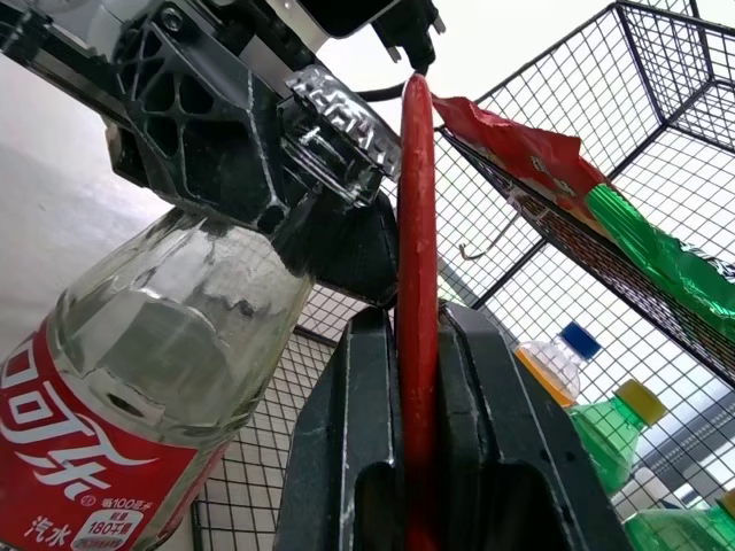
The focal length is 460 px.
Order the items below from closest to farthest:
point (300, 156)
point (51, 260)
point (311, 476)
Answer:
point (311, 476) → point (300, 156) → point (51, 260)

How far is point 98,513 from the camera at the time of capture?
10.9 cm

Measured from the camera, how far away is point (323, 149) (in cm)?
8.0

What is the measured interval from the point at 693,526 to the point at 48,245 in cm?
39.8

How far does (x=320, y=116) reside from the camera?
7.8cm

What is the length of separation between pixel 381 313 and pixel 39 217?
260 millimetres

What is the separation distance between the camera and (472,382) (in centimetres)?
6.6

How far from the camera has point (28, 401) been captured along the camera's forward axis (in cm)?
10.8

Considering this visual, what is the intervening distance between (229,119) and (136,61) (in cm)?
3.0

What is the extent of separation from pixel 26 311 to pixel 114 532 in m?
0.140

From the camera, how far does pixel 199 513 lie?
0.617ft

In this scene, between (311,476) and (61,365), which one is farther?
(61,365)

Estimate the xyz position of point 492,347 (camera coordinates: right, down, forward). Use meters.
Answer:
(0.021, 0.011, 0.071)

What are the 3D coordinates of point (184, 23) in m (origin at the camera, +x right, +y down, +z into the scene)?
(-0.034, -0.048, 0.086)

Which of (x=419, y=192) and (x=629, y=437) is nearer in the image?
(x=419, y=192)

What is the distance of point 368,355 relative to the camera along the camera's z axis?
71 millimetres

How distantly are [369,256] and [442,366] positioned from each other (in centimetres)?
3.6

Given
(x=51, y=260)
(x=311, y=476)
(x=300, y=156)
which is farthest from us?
(x=51, y=260)

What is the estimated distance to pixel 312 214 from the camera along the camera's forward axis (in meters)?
0.086

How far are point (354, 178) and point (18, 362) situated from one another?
0.100 m

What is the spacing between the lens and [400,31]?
152mm

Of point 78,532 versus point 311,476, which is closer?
point 311,476

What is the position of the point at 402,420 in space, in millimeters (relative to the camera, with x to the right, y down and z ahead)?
(6, 22, 67)
